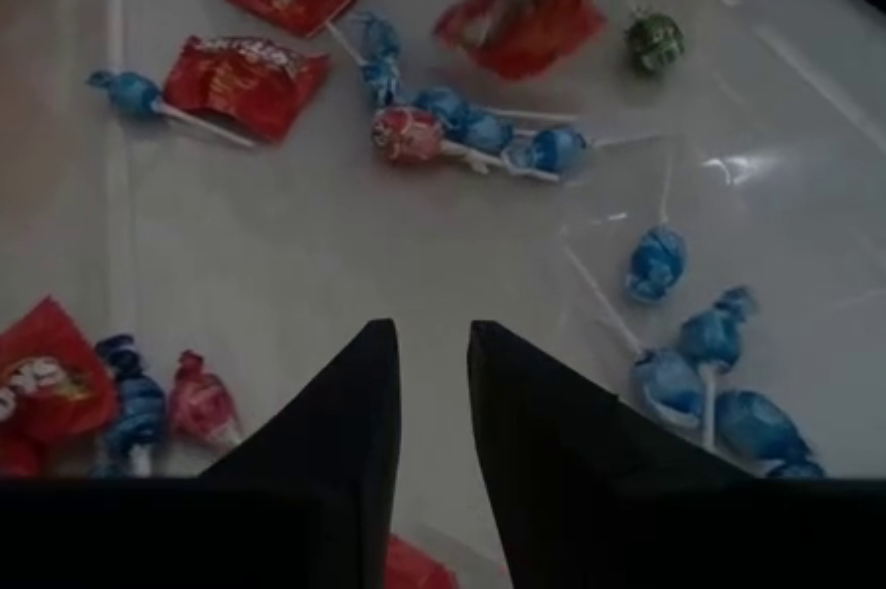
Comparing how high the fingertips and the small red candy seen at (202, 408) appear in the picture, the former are higher.
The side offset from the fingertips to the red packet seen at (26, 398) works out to 5 inches left.
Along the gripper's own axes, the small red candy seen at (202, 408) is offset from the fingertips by 3 inches left, 3 inches down and 3 inches forward.
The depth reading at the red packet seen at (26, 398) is 8 inches.
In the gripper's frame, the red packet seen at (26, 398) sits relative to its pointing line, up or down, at 2 inches down.
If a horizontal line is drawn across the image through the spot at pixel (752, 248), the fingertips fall below it.
